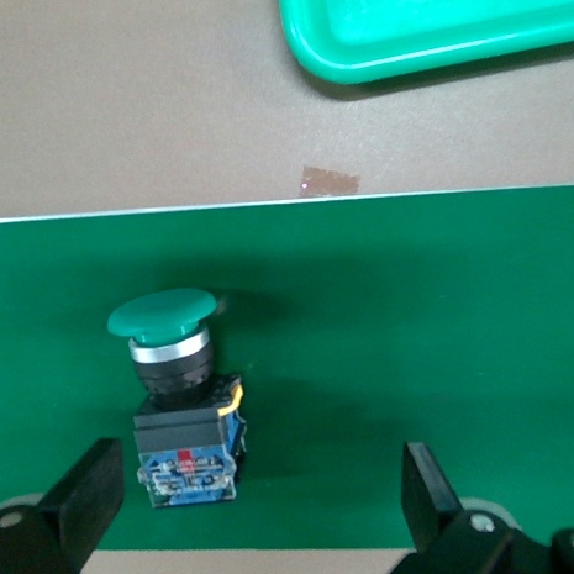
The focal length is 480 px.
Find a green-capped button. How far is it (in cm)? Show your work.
Pixel: (162, 317)
Edges: (110, 331), (216, 305)
Span in the image = √((216 − 110)² + (331 − 305)²) = 109 px
Actual span ≈ 3.9 cm
Depth = focal length × actual span ÷ span in the image = 480 × 3.9 ÷ 109 = 17.2 cm
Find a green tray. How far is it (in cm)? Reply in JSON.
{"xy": [353, 31], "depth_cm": 22.9}
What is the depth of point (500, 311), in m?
0.179
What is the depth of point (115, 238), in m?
0.183
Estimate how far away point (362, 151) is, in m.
0.241
